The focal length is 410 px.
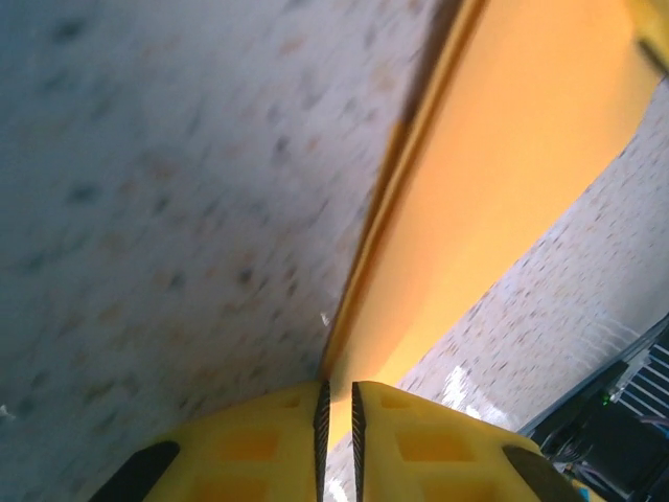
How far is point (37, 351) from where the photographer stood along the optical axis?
49 mm

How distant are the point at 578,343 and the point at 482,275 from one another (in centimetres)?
18.9

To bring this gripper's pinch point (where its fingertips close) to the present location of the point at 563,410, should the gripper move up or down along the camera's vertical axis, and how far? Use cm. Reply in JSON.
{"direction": "down", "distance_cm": 10.6}

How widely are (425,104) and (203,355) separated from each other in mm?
56

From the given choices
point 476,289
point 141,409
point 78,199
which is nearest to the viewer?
point 78,199

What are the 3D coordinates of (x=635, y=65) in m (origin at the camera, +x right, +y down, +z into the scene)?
(0.080, -0.049, 0.107)

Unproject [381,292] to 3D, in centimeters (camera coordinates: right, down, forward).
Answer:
(1.0, 0.9, 8.9)

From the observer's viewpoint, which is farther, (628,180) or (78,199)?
(628,180)

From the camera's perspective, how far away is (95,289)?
5.0 centimetres

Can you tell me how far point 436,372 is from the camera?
5.23 inches

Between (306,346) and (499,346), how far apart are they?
10.7 cm

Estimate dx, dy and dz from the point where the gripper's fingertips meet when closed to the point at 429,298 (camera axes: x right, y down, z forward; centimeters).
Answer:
(2.3, -2.2, 1.0)

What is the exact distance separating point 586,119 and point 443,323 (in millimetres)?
67

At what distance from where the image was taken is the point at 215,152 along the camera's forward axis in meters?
0.050

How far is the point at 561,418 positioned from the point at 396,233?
35.5cm

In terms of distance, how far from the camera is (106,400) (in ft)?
0.194

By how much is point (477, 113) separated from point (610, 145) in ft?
0.250

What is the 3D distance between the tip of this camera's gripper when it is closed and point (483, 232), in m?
0.054

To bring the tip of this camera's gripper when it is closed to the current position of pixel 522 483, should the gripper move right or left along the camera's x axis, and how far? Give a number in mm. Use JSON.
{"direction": "right", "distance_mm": 24}

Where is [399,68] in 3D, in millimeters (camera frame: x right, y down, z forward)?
(10, -27, 61)

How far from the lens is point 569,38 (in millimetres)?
83

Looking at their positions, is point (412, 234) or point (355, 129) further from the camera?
point (412, 234)

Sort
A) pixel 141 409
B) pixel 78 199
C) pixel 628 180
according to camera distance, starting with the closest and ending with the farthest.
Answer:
1. pixel 78 199
2. pixel 141 409
3. pixel 628 180

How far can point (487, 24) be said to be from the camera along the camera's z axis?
0.220 feet

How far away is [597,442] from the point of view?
1.195 feet

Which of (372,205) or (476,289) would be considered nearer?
(372,205)

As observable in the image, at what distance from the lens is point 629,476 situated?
1.136ft
